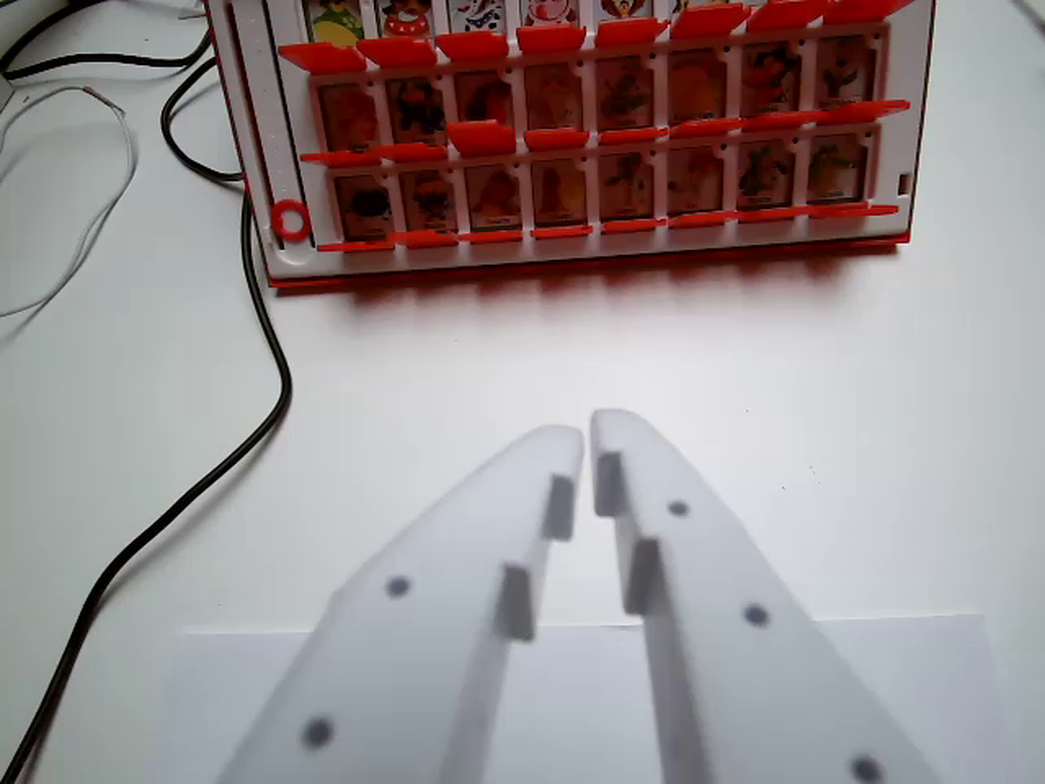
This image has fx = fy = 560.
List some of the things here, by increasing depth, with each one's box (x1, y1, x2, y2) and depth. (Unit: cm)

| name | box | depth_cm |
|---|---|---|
| white paper sheet | [152, 616, 1024, 784] | 19.3 |
| red board game | [209, 0, 934, 286] | 26.7 |
| white cable | [0, 87, 137, 318] | 32.9 |

